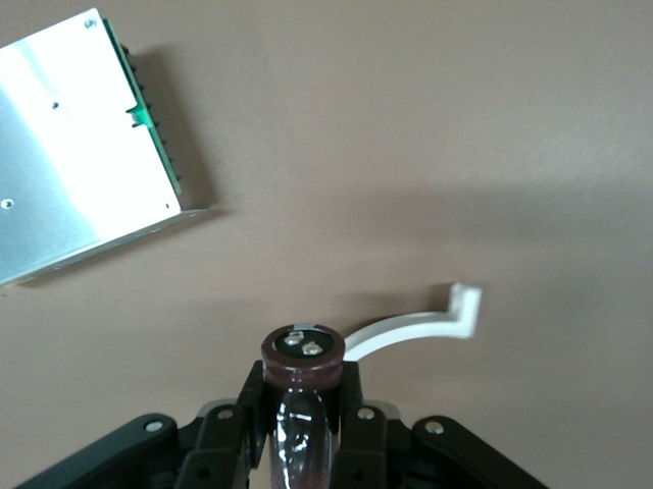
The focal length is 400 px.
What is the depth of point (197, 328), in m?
0.23
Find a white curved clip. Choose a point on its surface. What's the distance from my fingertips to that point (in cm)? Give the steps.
Where the fingertips would meet: pixel (304, 398), depth ≈ 16.4 cm
White curved clip: pixel (456, 323), depth ≈ 20.2 cm
Forward = object depth − fingertip depth = 20.2 − 16.4 = 3.8 cm
Right of the fingertips ≈ 7.5 cm
Down from the fingertips ≈ -2.4 cm
Distance = √(forward² + right² + down²) = √(3.8² + 7.5² + (-2.4)²) = 8.7 cm
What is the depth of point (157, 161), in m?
0.18
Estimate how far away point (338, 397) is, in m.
0.14
